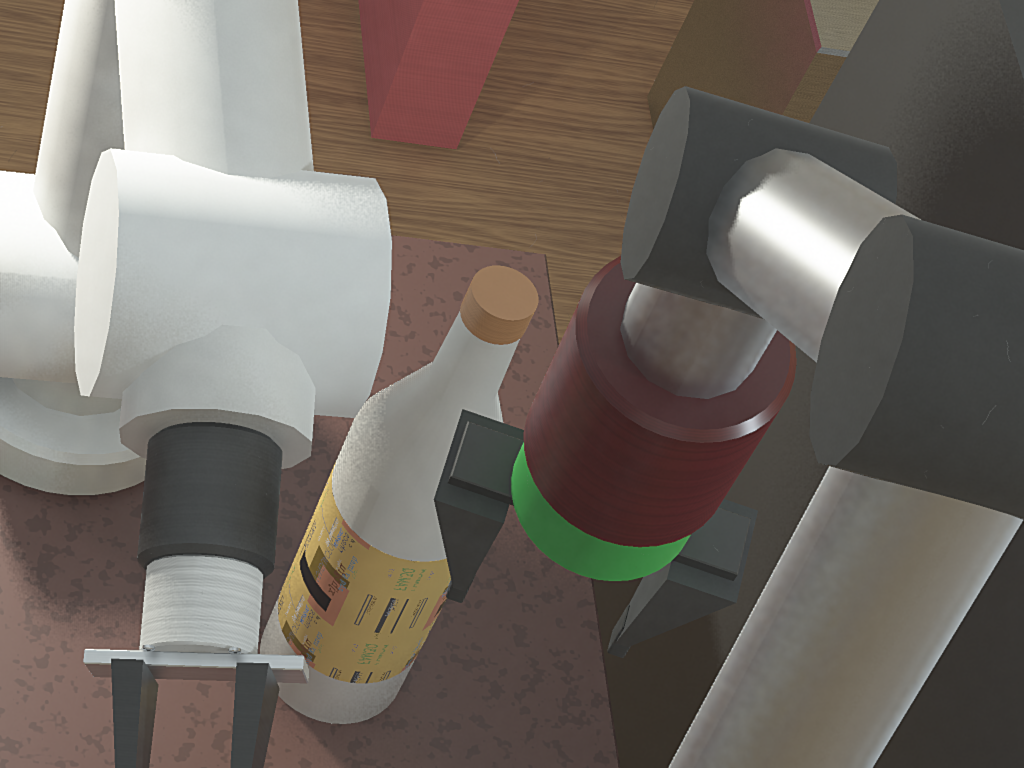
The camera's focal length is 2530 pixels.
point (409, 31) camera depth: 2.43 meters.
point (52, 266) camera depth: 1.22 meters.
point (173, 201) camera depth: 1.01 meters.
